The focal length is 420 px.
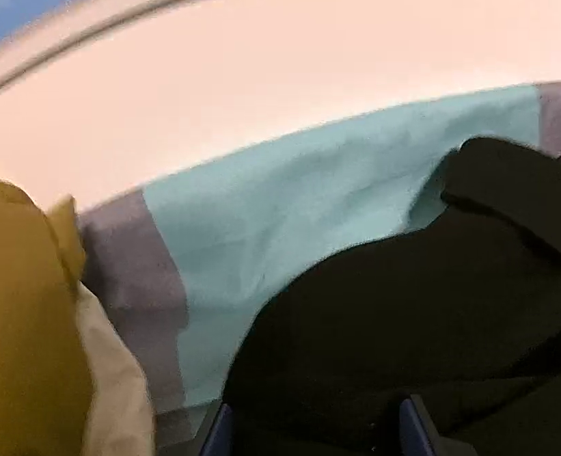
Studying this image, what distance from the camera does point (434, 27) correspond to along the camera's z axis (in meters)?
0.209

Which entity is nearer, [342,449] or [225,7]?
[342,449]

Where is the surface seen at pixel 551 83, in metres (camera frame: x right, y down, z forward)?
(0.184, -0.110, 0.238)

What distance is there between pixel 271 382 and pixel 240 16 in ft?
0.547

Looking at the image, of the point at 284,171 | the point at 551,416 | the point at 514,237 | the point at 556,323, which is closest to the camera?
the point at 551,416

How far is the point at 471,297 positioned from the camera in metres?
0.146

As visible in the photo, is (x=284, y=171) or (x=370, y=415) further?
(x=284, y=171)

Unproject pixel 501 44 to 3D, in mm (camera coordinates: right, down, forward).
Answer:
(134, -122, 220)

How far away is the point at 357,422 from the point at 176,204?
0.152 m

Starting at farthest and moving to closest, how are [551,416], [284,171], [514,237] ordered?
[284,171], [514,237], [551,416]

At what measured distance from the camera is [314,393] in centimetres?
12.8

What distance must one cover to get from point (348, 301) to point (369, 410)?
0.169 feet

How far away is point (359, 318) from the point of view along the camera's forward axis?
152 mm

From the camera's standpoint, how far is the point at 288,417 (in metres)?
0.126

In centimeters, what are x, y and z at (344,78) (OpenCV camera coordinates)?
(3.3, -8.3, 21.9)

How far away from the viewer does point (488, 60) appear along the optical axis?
8.88 inches

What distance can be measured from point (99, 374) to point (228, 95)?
0.485 feet

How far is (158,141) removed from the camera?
21.5 centimetres

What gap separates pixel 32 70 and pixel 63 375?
15.3 centimetres

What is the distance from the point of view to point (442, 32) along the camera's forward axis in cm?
21.2

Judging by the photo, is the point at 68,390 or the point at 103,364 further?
the point at 103,364

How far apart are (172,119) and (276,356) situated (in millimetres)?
133

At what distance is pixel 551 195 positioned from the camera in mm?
166
